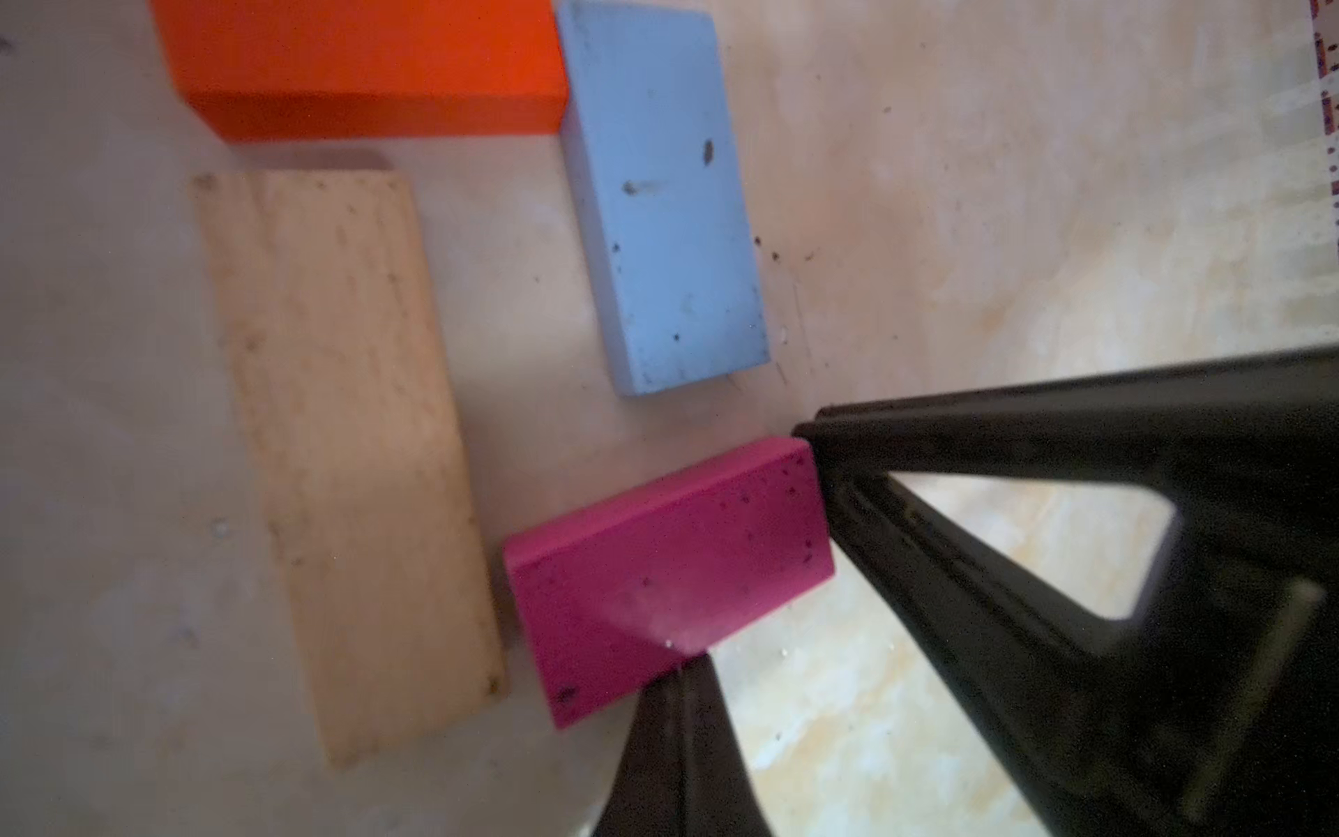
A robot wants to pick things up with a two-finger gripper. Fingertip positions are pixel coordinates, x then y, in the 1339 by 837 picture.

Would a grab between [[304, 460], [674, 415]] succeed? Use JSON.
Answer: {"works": false, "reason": "finger_hits_object"}

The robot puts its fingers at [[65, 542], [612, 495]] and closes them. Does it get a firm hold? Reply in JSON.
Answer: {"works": true}

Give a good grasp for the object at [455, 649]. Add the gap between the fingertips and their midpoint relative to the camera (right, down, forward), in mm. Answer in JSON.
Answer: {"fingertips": [[185, 500], [534, 428]], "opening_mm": 48, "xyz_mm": [-47, 7, 74]}

